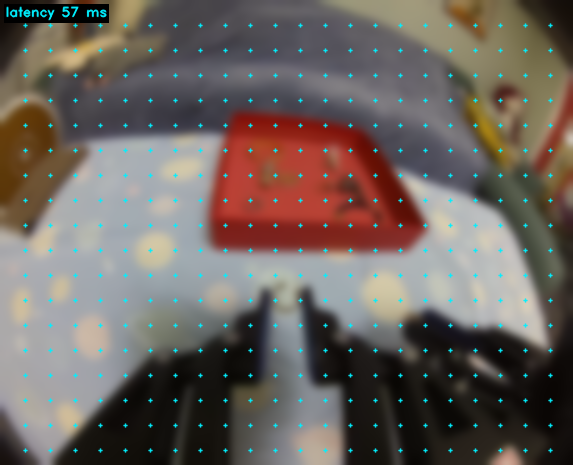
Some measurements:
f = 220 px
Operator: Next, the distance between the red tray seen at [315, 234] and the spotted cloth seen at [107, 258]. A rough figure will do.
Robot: Approx. 22 centimeters
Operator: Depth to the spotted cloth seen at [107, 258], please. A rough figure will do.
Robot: Approx. 18 centimeters
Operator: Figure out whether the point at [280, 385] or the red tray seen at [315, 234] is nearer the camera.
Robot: The point at [280, 385]
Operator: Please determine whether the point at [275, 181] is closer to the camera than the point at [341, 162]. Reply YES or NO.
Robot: YES
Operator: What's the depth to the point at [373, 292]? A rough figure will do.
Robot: Approx. 22 centimeters
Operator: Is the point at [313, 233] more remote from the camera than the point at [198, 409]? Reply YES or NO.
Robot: YES
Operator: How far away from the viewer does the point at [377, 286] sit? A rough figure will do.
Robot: Approx. 23 centimeters
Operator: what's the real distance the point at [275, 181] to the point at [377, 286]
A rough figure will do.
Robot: Approx. 19 centimeters
